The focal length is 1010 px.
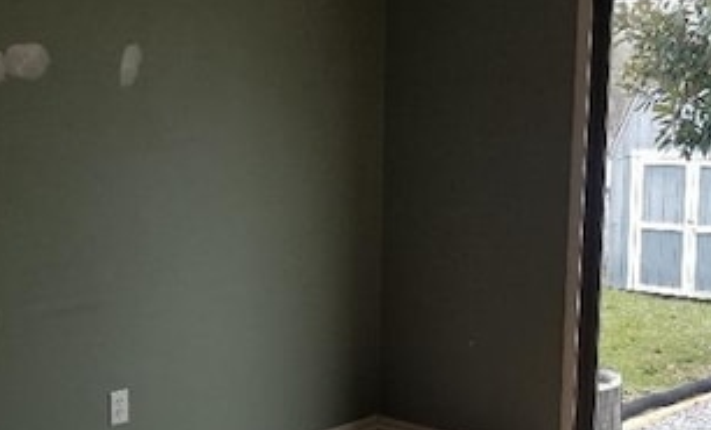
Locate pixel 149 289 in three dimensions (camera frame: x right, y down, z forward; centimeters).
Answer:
(-70, 25, 352)

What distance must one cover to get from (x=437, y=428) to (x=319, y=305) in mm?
741

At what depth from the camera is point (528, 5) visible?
151 inches

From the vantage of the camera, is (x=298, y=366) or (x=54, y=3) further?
(x=298, y=366)

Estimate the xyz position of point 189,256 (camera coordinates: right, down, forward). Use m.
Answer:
(-0.58, 0.15, 3.63)

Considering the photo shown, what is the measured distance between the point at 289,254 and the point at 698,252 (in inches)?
60.8

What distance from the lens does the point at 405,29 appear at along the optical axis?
4.20 m

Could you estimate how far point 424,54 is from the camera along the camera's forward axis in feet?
13.6

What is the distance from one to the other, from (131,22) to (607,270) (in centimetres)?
194

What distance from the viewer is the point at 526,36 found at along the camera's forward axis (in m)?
3.84

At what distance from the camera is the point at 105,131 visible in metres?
3.33

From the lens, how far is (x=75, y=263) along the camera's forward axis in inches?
130

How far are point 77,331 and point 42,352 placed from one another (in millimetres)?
130

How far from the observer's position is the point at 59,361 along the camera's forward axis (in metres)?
3.30

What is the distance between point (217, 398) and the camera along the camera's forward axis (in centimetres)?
378

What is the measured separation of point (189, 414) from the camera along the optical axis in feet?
12.1

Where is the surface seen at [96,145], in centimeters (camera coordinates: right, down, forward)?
(-83, -23, 331)

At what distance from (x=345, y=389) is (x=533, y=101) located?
1.45 metres

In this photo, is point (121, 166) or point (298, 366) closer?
point (121, 166)

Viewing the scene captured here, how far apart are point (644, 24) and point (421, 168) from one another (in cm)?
109
